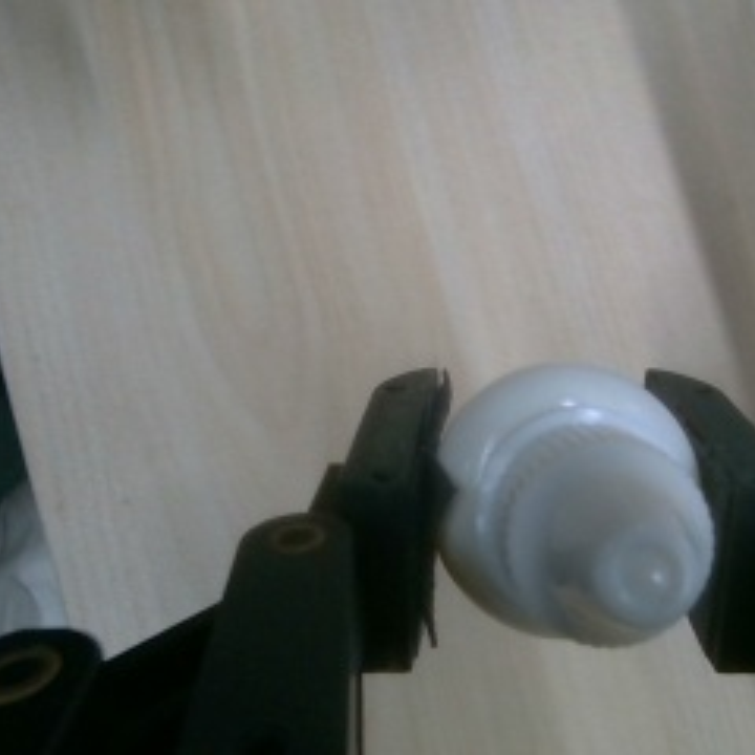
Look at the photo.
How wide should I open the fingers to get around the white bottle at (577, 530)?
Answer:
29 mm
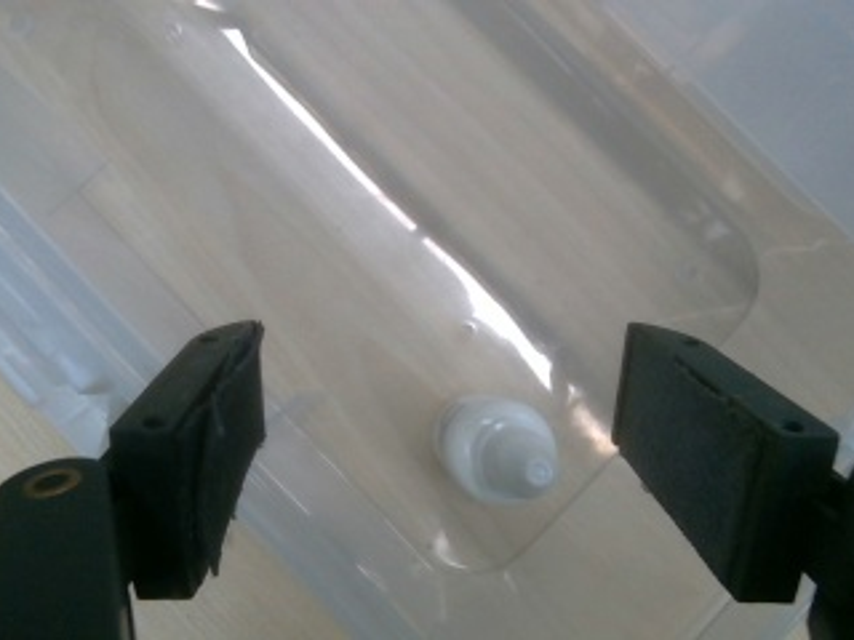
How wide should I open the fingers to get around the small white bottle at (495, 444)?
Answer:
45 mm
